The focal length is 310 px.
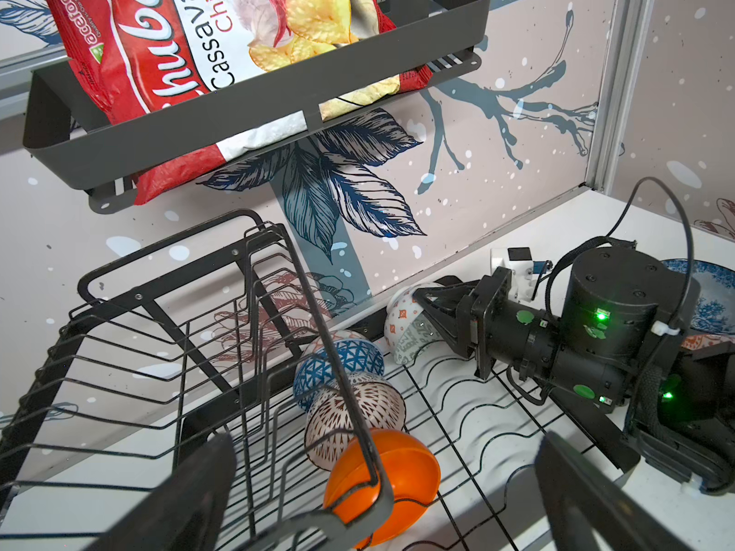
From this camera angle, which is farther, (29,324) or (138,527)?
(29,324)

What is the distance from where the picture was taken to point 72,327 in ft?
0.922

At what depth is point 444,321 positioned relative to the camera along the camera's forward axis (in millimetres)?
323

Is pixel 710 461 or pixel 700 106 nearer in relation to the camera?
pixel 710 461

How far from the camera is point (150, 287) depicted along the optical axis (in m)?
0.309

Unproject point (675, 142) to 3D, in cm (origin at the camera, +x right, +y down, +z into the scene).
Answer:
(55.6, -22.5, 52.5)

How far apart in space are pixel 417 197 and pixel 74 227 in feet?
1.581

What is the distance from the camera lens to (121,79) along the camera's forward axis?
254 mm

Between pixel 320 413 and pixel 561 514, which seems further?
pixel 320 413

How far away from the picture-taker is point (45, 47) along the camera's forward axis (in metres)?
0.315

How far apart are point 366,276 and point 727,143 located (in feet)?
2.049

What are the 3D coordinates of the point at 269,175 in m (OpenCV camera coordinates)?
(-0.139, -0.135, 0.450)

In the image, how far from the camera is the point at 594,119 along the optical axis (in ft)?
2.000

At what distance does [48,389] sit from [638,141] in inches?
35.41

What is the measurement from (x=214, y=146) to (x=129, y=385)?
442 millimetres

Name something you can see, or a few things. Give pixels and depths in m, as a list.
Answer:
- dark blue geometric bowl [361,356]: 0.371 m
- grey-green bowl [404,334]: 0.424 m
- blue-white floral bowl [725,301]: 0.362 m
- black-white radial bowl [382,402]: 0.335 m
- plain orange bowl [397,472]: 0.302 m

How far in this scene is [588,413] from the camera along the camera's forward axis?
0.295 m

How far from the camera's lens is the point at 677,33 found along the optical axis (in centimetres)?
46.1
